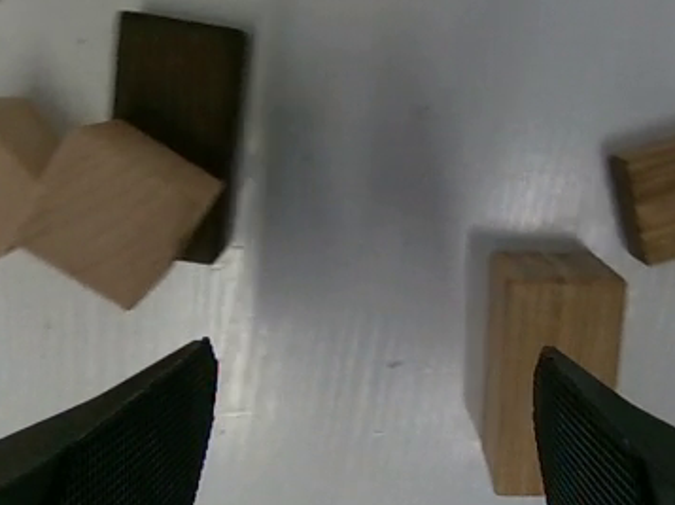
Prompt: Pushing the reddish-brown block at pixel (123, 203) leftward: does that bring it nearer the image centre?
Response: no

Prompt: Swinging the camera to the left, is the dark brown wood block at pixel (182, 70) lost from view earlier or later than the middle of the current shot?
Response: later

